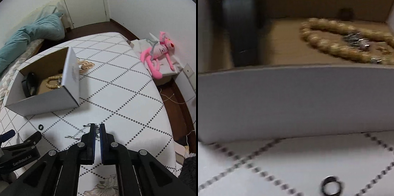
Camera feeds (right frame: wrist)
(1) How much farther from the camera is the black strap located at (242, 29) than the white cardboard box located at (314, 100)? Answer in millimeters.
Solution: 32mm
(2) How much farther from the camera is the surface at (316, 164) than the surface at (260, 108)? Answer in millimeters.
Solution: 30mm
(3) How much farther from the camera is the surface at (364, 160) than the surface at (252, 102)? Answer in millimeters.
Solution: 40mm
(4) How much farther from the camera is the surface at (313, 51) than the surface at (283, 112)? Answer in millimeters.
Solution: 69mm
